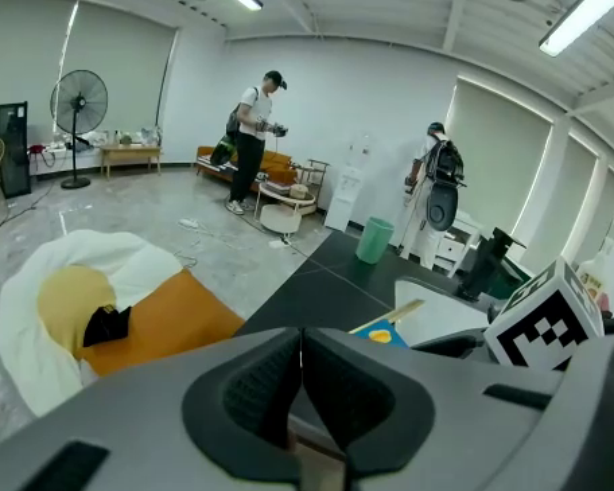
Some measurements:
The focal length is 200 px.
Check if point [222, 74] is closer to camera than point [358, 61].
Answer: no
What is the depth value of point [119, 307] (meters)?
Answer: 0.62 m
Say how far point [283, 152] is from point [321, 149]. I need it in meters.
Answer: 0.69 m
Give the depth of point [283, 152] relative to the camera. I need it in meters.
Answer: 3.27 m
Is point [221, 206] less than 5 m out from the lens?
Answer: yes
Looking at this photo, what's the depth of point [327, 299] (meters)?
Answer: 0.32 m
what depth is point [321, 149] at
I need it in meters.
Answer: 3.01 m
Please determine how far apart point [222, 74] and point [221, 206] are. I need it in meters.
Answer: 3.14 m
